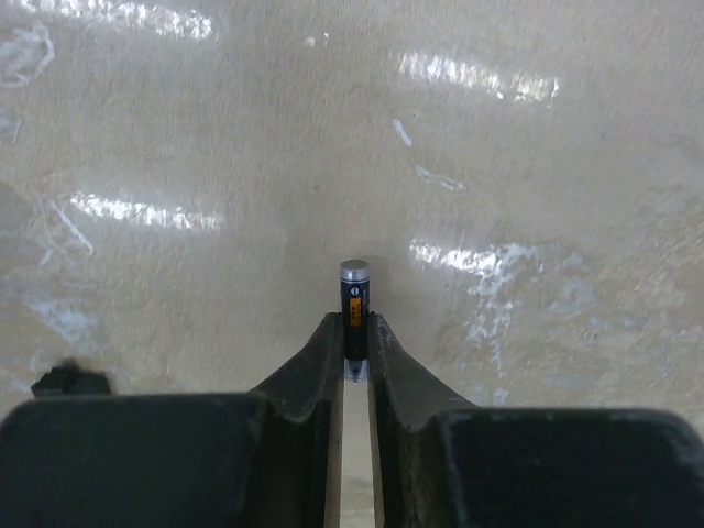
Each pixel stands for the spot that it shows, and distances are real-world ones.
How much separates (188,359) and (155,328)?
0.017 meters

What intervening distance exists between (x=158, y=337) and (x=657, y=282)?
0.187m

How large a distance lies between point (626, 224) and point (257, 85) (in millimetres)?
131

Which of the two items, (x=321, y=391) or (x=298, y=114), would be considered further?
(x=298, y=114)

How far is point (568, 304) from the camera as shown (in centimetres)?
16.1

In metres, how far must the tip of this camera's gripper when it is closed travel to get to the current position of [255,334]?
0.041

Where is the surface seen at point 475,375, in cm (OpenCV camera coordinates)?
(4.6, 4.2, 17.3)

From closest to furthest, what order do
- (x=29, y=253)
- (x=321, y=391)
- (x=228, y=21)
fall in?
(x=321, y=391) < (x=228, y=21) < (x=29, y=253)

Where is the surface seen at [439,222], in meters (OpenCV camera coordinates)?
(0.027, -0.016, 0.148)

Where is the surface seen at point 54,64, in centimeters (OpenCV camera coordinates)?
(-9.0, -6.0, 12.5)

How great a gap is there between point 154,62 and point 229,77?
0.072 ft

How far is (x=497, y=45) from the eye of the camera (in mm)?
127

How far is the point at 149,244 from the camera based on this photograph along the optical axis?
14.7 centimetres

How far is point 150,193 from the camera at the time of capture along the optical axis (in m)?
0.141

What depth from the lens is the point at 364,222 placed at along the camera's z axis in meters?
0.147

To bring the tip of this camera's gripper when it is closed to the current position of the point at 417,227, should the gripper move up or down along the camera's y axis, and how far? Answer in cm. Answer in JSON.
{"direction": "up", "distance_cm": 3.3}

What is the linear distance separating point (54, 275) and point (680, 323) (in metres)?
0.234

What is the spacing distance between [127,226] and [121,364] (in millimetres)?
57

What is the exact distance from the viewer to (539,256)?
154 mm

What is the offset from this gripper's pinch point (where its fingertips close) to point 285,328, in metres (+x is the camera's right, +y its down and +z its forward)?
(-0.027, 0.004, 0.013)

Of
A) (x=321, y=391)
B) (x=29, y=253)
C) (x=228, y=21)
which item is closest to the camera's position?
(x=321, y=391)

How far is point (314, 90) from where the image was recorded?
13.0cm

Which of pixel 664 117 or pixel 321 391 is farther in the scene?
pixel 664 117

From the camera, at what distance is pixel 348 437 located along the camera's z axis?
0.602ft

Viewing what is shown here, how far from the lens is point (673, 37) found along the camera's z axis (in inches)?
5.01

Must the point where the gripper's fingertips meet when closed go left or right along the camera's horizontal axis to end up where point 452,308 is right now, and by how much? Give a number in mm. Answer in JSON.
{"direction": "right", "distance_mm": 35}

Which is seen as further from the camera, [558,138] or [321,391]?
[558,138]
